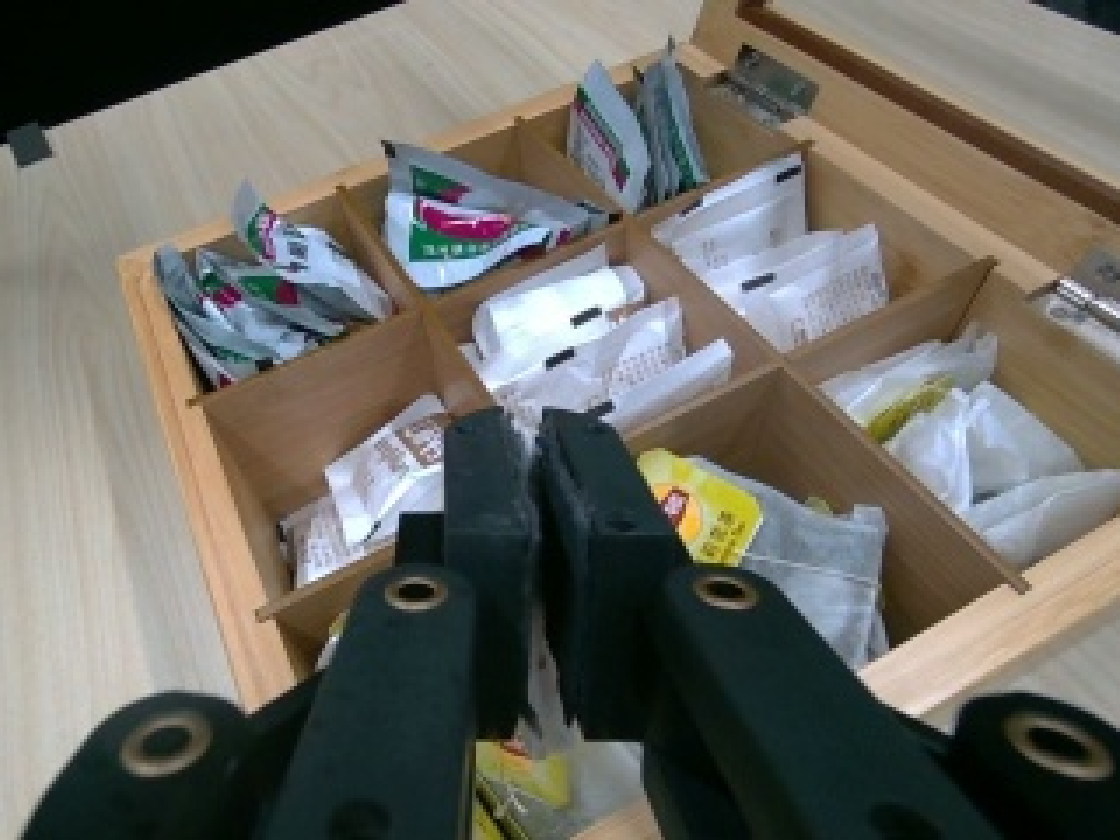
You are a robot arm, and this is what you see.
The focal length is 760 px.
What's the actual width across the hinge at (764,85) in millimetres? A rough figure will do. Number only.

19

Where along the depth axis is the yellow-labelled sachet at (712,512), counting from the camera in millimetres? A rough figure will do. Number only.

181

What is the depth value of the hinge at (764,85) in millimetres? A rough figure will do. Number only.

267

